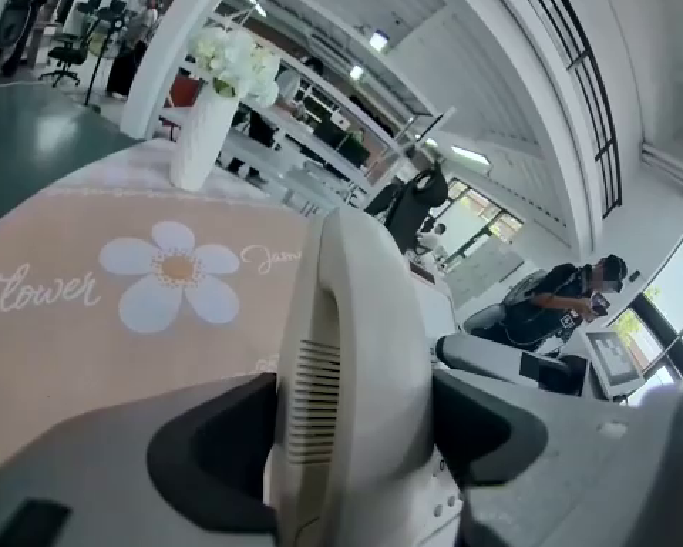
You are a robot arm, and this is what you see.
[request] dist point x=224, y=365 to point x=174, y=175 in centimeters? Answer in a sentence.
[reply] A string stretched from point x=224, y=365 to point x=174, y=175 would measure 32.2 cm.
[request] how far point x=495, y=89 from point x=211, y=164
[centimeters] Answer in a sentence.
[reply] The estimated distance from point x=211, y=164 to point x=495, y=89 is 302.3 cm.
[request] In the actual world, point x=218, y=201 is how far from point x=350, y=436 in centimeters? Answer in a sentence.
[reply] The 3D distance between point x=218, y=201 and point x=350, y=436 comes to 42.2 cm.
